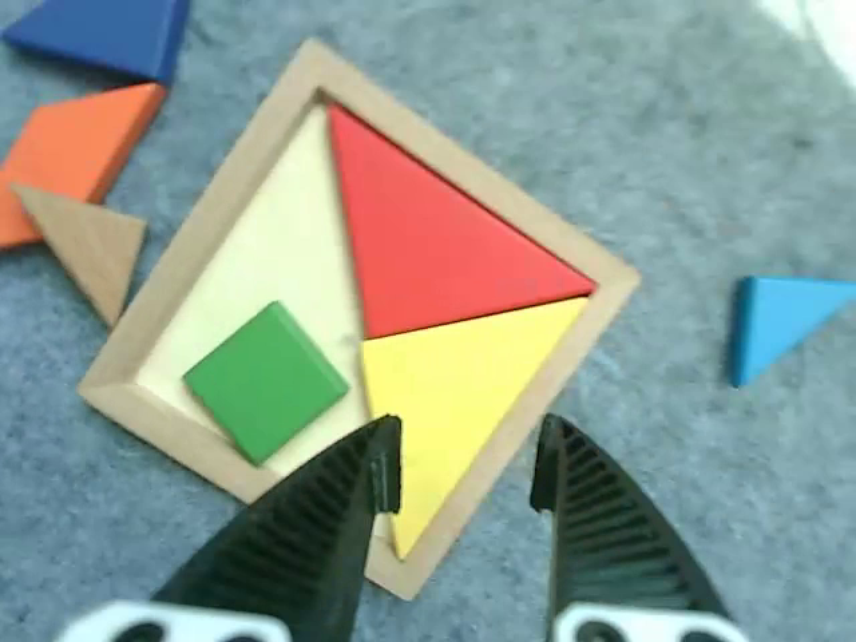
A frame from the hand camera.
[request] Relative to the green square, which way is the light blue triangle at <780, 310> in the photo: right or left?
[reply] Right.
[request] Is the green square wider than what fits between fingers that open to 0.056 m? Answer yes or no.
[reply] No.
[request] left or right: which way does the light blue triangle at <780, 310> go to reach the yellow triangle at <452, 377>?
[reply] Left.
